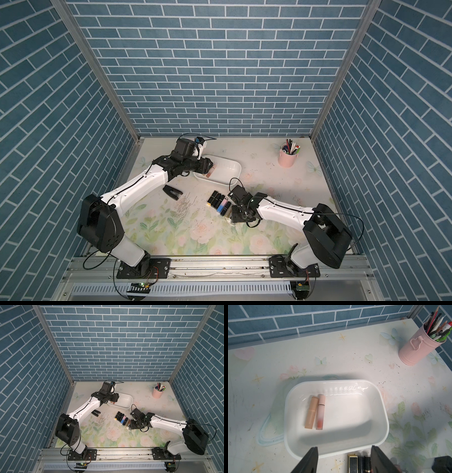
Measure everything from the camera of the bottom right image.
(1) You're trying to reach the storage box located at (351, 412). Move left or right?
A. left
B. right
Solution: B
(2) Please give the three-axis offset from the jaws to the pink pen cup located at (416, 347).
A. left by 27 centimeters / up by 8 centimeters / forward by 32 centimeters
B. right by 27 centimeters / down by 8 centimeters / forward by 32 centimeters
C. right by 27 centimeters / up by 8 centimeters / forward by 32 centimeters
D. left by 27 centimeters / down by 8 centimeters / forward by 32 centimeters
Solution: C
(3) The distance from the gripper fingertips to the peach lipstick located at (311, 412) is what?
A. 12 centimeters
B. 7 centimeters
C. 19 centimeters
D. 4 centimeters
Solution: C
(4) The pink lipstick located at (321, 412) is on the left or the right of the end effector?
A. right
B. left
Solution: B
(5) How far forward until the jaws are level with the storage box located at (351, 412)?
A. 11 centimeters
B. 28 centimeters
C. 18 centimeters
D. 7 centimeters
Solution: C
